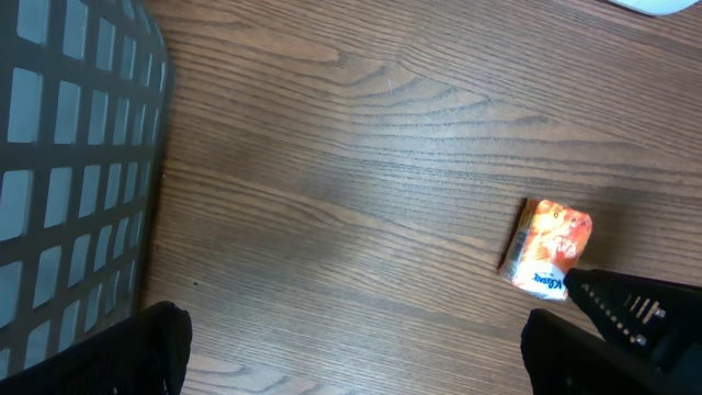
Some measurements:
The orange box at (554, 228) is positioned to the gripper's right.
Along where the gripper points, the separation between its tips and the orange box is 7.0 inches.
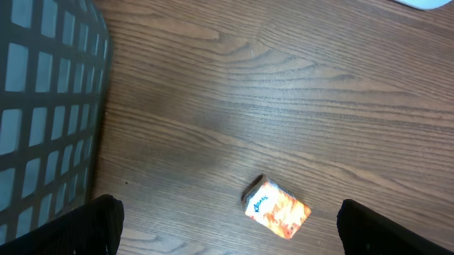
The orange box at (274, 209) is positioned to the gripper's right.
Along where the gripper points, the separation between its tips and the orange box is 5.8 inches.
